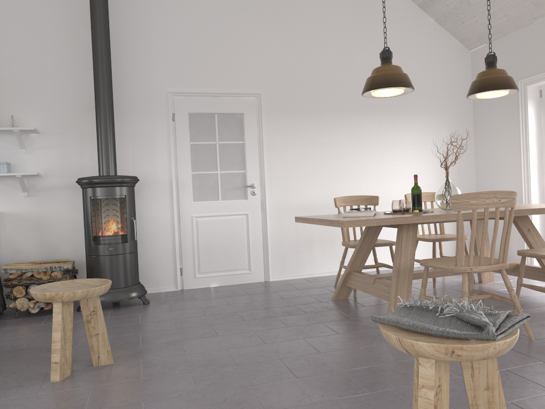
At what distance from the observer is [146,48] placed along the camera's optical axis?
15.9ft

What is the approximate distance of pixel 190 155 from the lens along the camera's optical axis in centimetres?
499

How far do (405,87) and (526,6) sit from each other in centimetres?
233

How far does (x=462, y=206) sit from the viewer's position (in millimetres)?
2741

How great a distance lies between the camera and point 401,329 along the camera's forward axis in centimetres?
157

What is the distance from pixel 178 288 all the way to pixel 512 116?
4.16 metres

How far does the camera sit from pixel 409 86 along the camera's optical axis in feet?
11.8

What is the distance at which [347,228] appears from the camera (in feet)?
15.3

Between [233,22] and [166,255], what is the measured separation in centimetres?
259

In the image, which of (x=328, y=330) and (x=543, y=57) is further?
(x=543, y=57)

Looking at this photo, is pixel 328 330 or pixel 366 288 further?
pixel 366 288

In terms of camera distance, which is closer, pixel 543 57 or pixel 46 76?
pixel 46 76

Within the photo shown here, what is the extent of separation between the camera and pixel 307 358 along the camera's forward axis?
106 inches

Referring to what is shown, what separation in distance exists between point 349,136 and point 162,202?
225 centimetres

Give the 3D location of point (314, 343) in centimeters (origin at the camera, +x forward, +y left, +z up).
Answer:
(294, -26, -87)

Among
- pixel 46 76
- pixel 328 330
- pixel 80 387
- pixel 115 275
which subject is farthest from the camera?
pixel 46 76

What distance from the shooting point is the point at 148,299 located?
4.56 meters

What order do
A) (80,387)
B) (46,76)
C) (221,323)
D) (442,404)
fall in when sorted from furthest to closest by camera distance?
(46,76) > (221,323) > (80,387) > (442,404)

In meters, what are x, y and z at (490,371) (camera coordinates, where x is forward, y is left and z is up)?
(1.51, -0.70, -0.53)

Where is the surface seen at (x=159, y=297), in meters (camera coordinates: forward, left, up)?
(4.58, 1.10, -0.91)

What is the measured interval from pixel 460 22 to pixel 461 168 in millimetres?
1732

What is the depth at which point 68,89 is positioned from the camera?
4.64 meters

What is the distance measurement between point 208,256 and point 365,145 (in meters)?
2.23
